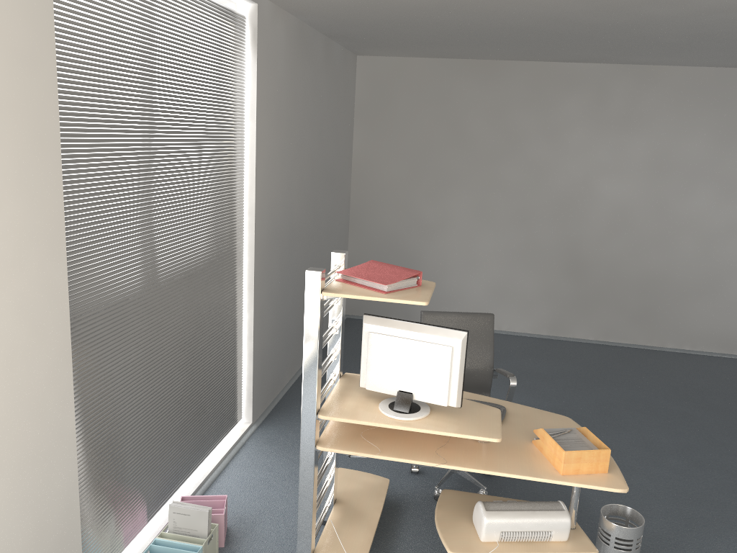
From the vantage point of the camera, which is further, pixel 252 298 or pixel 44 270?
pixel 252 298

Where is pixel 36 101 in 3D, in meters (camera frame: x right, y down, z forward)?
(-1.13, -0.60, 2.18)

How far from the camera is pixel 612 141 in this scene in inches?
264

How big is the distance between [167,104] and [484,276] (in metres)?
4.77

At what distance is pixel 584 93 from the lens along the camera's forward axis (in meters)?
6.67

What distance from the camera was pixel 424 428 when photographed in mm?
2858

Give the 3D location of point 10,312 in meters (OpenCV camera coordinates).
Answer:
(-1.20, 0.12, 2.15)

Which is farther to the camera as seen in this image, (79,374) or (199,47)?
(199,47)

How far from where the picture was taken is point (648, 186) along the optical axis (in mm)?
6742

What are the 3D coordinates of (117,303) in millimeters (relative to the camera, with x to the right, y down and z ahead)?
(-1142, 123, 2906)

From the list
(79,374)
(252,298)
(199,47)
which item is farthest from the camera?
(252,298)

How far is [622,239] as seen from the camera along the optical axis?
272 inches

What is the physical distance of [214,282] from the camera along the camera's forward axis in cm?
395

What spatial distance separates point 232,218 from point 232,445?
5.03ft

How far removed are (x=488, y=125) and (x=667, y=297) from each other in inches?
106

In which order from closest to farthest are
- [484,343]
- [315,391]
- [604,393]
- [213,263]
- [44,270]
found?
[44,270]
[315,391]
[213,263]
[484,343]
[604,393]

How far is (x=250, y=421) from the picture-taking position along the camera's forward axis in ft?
15.4

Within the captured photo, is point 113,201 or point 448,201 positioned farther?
point 448,201

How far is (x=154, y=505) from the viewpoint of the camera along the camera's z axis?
11.3 feet

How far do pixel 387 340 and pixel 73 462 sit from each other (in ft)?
4.69

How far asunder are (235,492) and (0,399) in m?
2.00

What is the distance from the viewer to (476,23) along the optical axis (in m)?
4.68

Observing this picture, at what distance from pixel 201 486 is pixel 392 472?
3.99 feet
